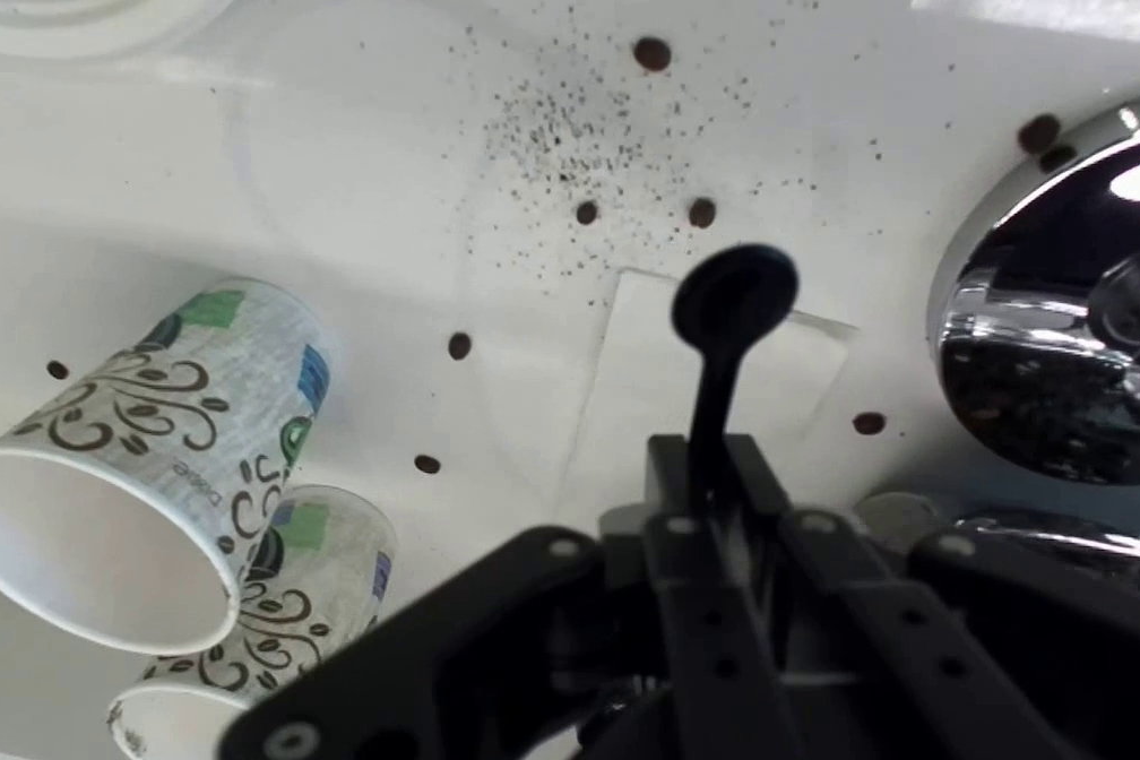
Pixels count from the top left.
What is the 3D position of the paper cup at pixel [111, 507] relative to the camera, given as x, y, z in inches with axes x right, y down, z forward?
(-5.7, 1.3, 10.9)
